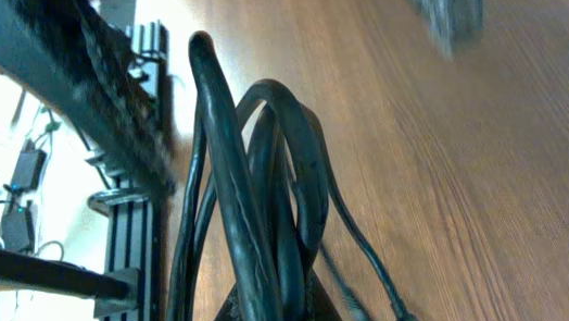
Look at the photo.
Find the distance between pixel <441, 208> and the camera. about 38.8 cm
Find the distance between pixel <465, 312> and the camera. about 33.9 cm
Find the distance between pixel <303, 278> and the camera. about 8.0 cm
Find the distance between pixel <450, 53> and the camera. about 48.0 cm
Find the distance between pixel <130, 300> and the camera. about 38.1 cm
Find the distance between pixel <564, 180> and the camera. about 37.6 cm
